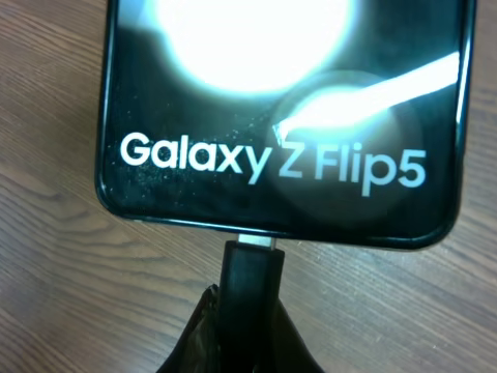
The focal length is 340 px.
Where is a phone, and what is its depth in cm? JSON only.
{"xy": [286, 103], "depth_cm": 6.8}
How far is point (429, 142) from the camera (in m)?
0.065
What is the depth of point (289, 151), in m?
0.068
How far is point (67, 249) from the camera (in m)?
0.328
